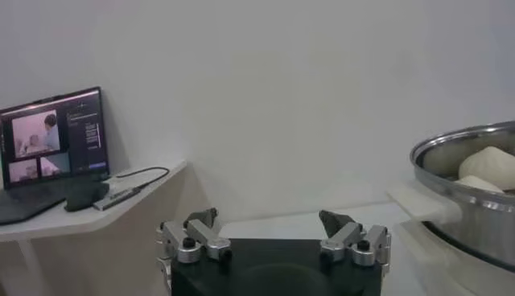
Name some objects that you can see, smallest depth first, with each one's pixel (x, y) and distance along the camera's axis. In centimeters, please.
1. metal steamer pot: [484, 226]; 24.6 cm
2. white steamed bun: [473, 181]; 31.0 cm
3. white steamed bun: [492, 165]; 37.0 cm
4. black laptop: [49, 145]; 78.3 cm

